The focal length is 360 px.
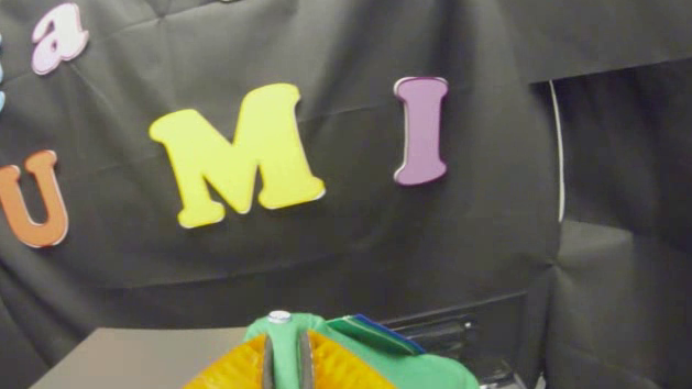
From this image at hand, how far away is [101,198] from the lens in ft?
2.370

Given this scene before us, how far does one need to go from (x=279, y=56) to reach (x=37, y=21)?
736 millimetres

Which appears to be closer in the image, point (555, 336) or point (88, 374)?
point (88, 374)

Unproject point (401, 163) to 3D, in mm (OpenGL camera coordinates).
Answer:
(124, 80, -786)

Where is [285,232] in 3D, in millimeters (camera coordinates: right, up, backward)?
(-136, -99, -796)

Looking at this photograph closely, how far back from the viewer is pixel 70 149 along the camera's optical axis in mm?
681

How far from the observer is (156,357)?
46.5 centimetres

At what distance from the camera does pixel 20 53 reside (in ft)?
1.904

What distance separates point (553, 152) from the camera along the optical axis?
0.768 metres

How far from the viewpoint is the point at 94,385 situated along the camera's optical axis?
0.360 metres

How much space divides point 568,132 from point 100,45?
46.02 inches

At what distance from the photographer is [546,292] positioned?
0.840 m

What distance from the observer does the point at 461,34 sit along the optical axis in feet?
2.404

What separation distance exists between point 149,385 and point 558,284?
0.978 m

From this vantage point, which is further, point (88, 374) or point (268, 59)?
point (268, 59)

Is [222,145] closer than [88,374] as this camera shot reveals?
No

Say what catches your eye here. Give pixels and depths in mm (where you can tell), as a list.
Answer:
- green garment [430, 378]
- grey flat tabletop [117, 378]: 392 mm

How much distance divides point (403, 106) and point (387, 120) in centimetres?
5.2
